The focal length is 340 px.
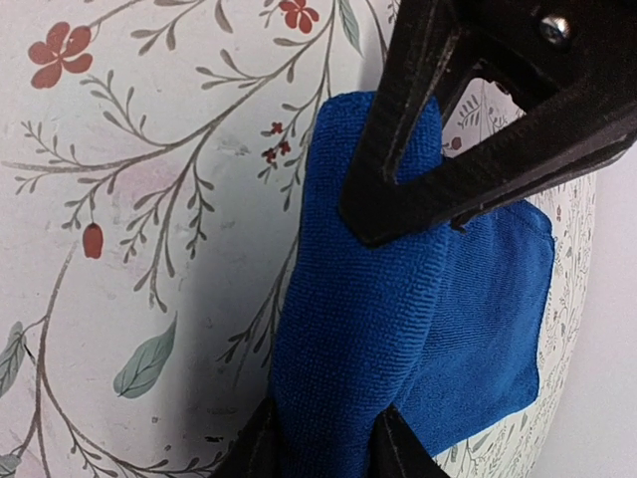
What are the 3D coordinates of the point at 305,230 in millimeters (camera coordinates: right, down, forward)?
(-4, -2, 87)

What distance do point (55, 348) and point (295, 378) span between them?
62 mm

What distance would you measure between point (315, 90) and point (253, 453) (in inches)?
4.05

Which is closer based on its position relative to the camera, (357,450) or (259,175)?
(357,450)

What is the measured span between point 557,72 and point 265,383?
0.374 ft

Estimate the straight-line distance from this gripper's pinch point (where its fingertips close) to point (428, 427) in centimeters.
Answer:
8.1

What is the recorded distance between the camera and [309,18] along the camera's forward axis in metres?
0.097

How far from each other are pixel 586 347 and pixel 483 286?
433 millimetres

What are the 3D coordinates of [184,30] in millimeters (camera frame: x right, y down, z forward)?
(-37, -56, 76)

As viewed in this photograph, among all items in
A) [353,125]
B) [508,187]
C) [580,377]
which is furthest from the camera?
[580,377]

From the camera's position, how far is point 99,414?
2.75 inches

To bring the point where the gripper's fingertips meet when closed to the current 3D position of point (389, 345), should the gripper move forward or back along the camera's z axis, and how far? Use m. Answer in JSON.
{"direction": "back", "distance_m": 0.020}

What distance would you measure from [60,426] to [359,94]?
0.397 feet

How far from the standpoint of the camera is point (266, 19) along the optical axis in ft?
0.292

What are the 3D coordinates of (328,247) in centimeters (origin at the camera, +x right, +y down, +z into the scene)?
(0.2, 0.3, 8.1)

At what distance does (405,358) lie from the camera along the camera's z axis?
0.246 feet

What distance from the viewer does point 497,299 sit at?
6.47 inches

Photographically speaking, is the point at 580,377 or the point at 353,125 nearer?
the point at 353,125

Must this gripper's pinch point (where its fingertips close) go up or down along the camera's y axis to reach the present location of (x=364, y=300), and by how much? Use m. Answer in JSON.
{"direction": "up", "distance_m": 0.038}

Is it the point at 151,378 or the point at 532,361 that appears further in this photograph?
the point at 532,361

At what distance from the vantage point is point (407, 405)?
127 millimetres

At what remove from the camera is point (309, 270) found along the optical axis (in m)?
0.081

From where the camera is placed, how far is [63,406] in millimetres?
64

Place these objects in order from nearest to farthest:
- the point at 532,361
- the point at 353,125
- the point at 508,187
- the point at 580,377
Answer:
the point at 508,187 < the point at 353,125 < the point at 532,361 < the point at 580,377

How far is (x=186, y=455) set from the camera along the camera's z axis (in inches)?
3.34

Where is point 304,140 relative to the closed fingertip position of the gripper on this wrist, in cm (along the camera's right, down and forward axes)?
(-0.6, -8.2, 0.8)
